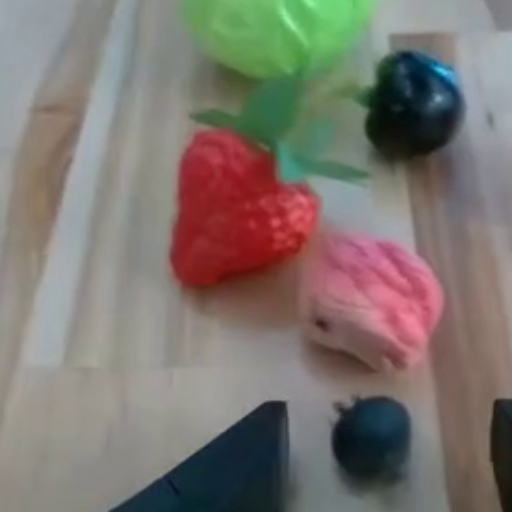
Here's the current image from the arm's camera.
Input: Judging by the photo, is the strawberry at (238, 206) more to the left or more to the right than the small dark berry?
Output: left
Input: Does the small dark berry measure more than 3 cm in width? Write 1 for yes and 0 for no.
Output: 0
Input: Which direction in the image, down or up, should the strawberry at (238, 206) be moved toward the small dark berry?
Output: down
